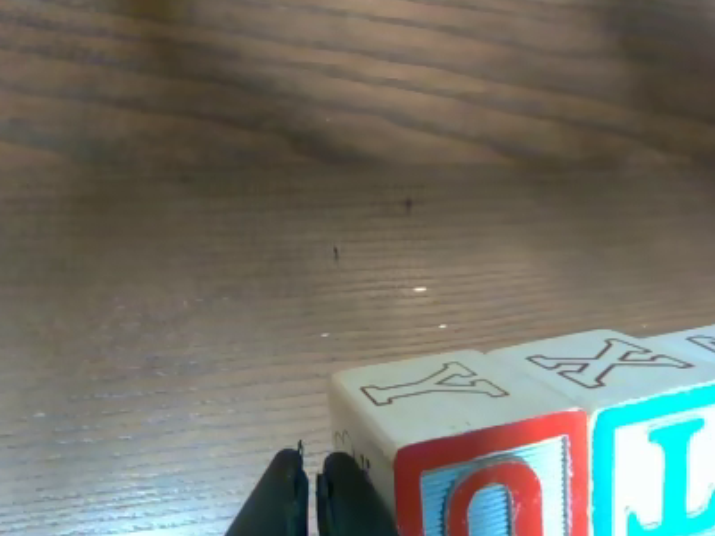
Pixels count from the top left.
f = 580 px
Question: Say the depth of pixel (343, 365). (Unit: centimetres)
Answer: roughly 21.9 cm

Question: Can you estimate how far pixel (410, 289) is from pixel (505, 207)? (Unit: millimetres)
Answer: roughly 59 mm

